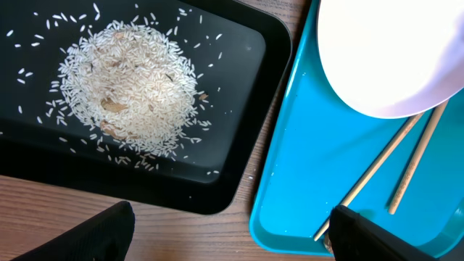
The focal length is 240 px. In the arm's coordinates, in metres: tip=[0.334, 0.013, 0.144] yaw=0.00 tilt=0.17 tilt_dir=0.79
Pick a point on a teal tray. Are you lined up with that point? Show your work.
Teal tray: at (329, 140)
Spot straight below the gripper: (214, 115)
Offset right in the image ≈ 0.126 m
Offset up in the image ≈ -0.031 m
Image right, in the arm's axes = (cos(yaw), sin(yaw)) = (cos(0.00), sin(0.00)) = (1.000, 0.000)
Image up, in the arm's axes = (-sin(yaw), cos(yaw)) = (0.000, 1.000)
Move = offset right × image right + offset up × image up = 0.126 × (1.000, 0.000) + (-0.031) × (0.000, 1.000) = (0.126, -0.031) m
Goal = tip + move = (0.334, 0.013) + (0.126, -0.031) = (0.460, -0.018) m
Distance to move = √(0.126² + (-0.031)²) = 0.130 m
Lined up (within 0.02 m)? 0.130 ≥ 0.02, so no
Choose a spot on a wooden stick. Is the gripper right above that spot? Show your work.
Wooden stick: at (438, 109)
Spot straight below the gripper: (214, 115)
Offset right in the image ≈ 0.245 m
Offset up in the image ≈ 0.003 m
Image right, in the arm's axes = (cos(yaw), sin(yaw)) = (cos(0.00), sin(0.00)) = (1.000, 0.000)
Image up, in the arm's axes = (-sin(yaw), cos(yaw)) = (0.000, 1.000)
Move = offset right × image right + offset up × image up = 0.245 × (1.000, 0.000) + 0.003 × (0.000, 1.000) = (0.245, 0.003) m
Goal = tip + move = (0.334, 0.013) + (0.245, 0.003) = (0.579, 0.016) m
Distance to move = √(0.245² + 0.003²) = 0.245 m
Lined up (within 0.02 m)? 0.245 ≥ 0.02, so no
